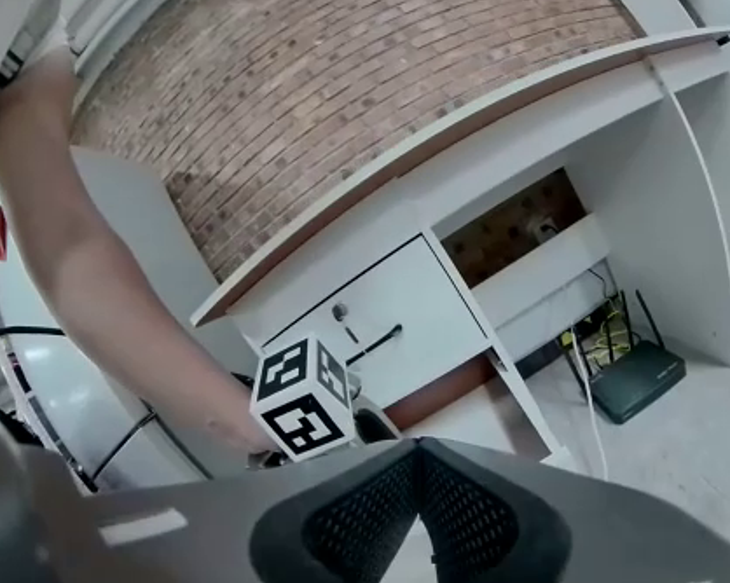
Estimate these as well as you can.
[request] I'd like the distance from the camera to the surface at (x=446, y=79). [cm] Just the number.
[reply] 75
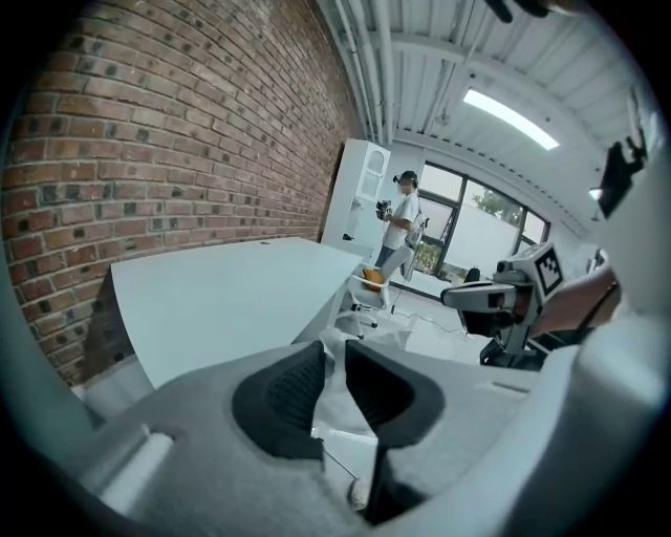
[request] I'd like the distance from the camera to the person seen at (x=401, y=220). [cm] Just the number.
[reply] 156
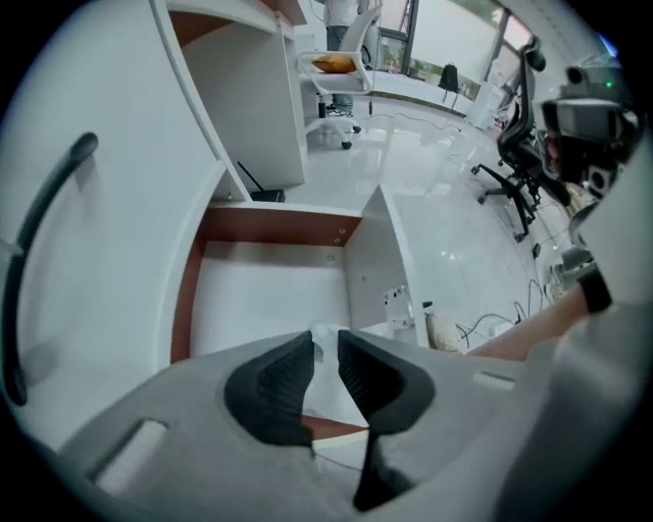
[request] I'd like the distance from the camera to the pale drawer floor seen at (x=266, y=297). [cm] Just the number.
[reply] 25
